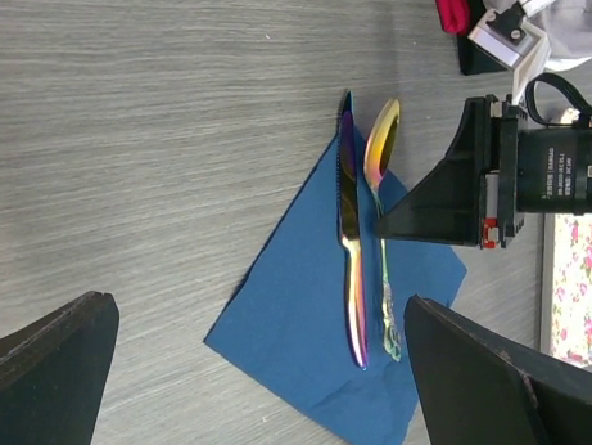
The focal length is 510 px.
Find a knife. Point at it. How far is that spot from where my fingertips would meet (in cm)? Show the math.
Where the fingertips would meet: at (259, 305), depth ~ 14.9 cm
Knife: at (348, 163), depth ~ 38.5 cm
Ahead = object depth - fingertip depth = 38.5 - 14.9 = 23.6 cm
Right of the fingertips ~ 6.3 cm
Down from the fingertips ~ -7.9 cm
Distance = sqrt(ahead**2 + right**2 + down**2) = sqrt(23.6**2 + 6.3**2 + (-7.9)**2) = 25.7 cm
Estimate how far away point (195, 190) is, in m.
0.319
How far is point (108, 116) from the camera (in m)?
0.286
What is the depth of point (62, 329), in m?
0.111
